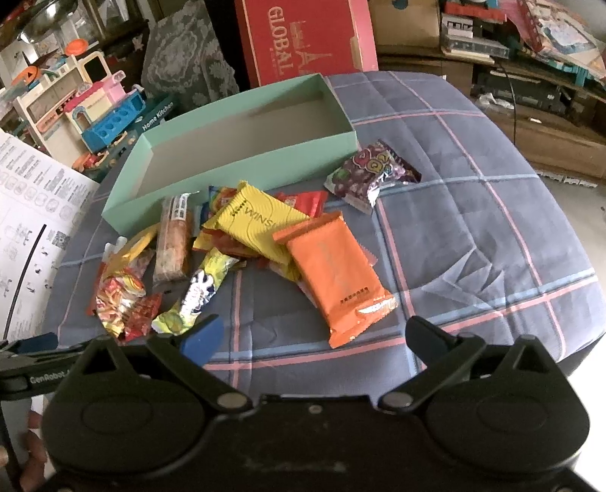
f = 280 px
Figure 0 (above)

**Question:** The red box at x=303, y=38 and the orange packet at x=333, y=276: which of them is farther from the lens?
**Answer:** red box

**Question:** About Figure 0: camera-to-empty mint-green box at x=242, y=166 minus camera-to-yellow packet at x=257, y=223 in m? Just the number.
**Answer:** 0.052

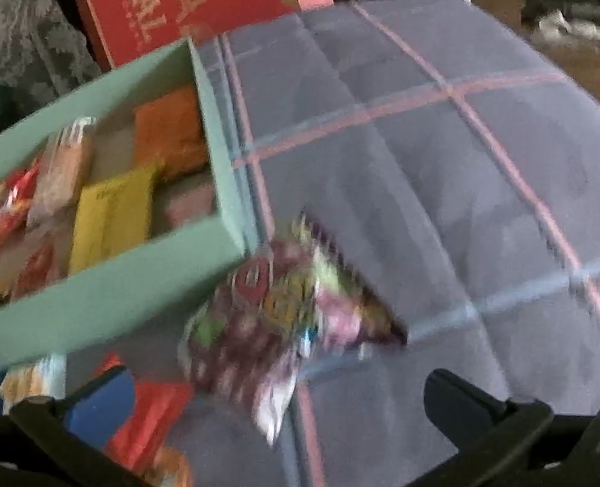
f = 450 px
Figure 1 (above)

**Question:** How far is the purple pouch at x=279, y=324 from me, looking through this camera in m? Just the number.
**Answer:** 0.190

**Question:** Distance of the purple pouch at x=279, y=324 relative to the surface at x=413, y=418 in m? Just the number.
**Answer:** 0.071

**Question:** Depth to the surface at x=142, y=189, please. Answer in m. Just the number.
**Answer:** 0.277

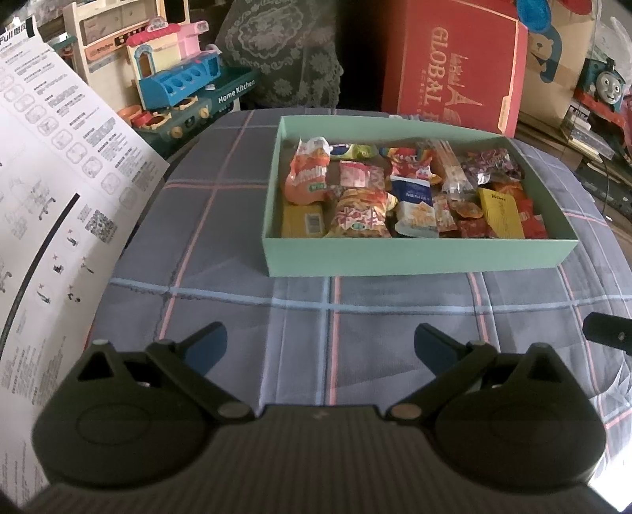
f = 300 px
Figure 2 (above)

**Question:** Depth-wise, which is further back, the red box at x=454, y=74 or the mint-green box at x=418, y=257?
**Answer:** red box

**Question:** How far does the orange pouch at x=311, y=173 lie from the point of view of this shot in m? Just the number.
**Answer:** 0.349

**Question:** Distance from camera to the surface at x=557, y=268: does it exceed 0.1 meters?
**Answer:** yes

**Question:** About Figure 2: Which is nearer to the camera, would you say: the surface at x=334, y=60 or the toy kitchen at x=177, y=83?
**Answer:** toy kitchen at x=177, y=83

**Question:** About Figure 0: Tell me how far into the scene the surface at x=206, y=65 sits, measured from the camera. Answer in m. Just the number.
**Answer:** 0.842

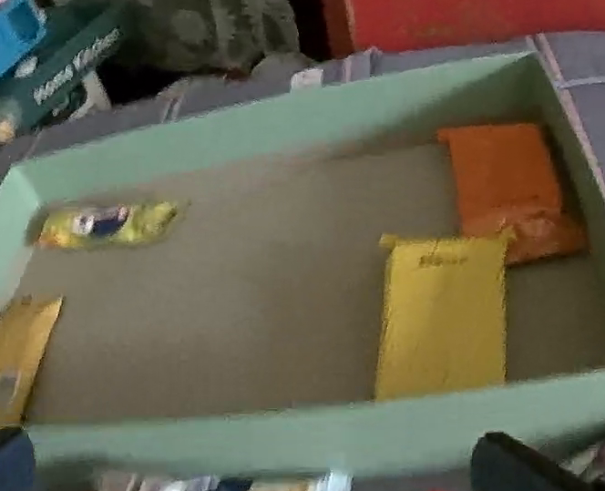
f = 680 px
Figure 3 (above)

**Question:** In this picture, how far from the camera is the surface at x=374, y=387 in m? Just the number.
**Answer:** 0.316

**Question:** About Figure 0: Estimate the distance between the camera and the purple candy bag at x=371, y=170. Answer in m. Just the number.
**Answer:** 0.313

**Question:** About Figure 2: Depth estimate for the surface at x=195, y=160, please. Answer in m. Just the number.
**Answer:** 0.421

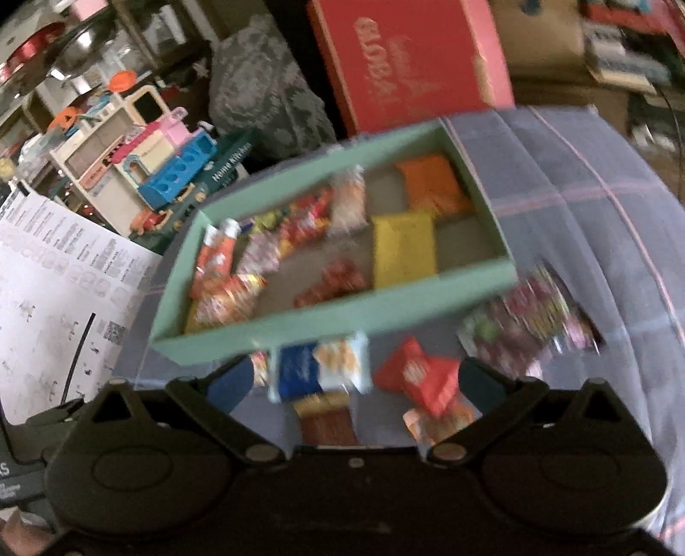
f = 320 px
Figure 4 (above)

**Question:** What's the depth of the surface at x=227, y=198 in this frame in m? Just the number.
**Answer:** 0.436

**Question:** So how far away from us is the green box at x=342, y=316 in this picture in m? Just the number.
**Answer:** 0.256

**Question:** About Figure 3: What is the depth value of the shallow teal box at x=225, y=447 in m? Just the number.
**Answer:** 0.272

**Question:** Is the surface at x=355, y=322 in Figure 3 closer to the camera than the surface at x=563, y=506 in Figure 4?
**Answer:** no

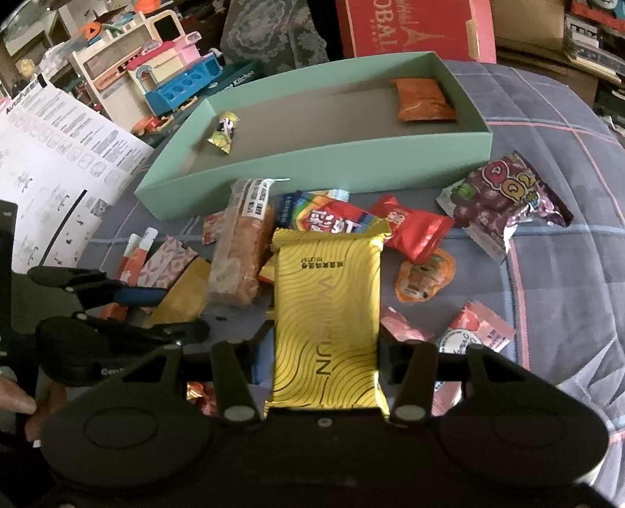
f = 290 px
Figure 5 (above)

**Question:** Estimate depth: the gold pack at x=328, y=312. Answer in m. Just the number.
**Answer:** 0.131

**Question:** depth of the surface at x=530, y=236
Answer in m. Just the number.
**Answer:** 0.193

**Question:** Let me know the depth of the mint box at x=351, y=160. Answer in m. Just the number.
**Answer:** 0.236

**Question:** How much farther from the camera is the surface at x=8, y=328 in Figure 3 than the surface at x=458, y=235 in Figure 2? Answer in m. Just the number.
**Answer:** 0.092

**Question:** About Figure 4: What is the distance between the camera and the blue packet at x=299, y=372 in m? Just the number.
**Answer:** 0.272

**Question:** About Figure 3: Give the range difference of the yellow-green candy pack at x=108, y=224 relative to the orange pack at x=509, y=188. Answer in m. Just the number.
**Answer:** 0.086

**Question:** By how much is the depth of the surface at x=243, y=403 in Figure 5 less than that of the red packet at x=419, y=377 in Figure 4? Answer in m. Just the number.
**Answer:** 0.167

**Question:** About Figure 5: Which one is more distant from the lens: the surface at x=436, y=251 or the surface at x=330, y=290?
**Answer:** surface at x=436, y=251

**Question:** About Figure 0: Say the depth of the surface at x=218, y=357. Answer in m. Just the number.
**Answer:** 0.246

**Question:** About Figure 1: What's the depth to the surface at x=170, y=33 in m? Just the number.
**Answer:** 0.538

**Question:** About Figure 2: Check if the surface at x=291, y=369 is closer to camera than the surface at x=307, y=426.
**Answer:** no

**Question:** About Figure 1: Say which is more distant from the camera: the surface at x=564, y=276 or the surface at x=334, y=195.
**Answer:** surface at x=334, y=195

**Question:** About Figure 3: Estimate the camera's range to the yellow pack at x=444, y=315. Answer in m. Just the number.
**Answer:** 0.306

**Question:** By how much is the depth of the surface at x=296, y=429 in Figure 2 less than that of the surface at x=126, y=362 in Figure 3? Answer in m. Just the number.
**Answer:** 0.318

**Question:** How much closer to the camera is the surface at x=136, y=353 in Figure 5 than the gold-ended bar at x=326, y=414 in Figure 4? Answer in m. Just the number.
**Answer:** 0.111

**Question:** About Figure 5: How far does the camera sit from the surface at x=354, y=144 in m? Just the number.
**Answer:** 0.221

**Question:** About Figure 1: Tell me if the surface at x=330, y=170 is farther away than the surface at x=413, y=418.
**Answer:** yes

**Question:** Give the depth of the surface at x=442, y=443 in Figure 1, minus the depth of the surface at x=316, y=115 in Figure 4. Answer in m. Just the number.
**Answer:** -0.696

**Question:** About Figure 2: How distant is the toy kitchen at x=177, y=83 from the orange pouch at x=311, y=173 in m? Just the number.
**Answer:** 0.611

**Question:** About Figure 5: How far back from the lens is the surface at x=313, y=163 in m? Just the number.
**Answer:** 0.243

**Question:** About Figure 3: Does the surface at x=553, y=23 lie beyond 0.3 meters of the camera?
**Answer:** yes

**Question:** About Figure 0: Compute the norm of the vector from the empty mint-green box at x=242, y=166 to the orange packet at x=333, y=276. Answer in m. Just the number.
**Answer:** 0.184

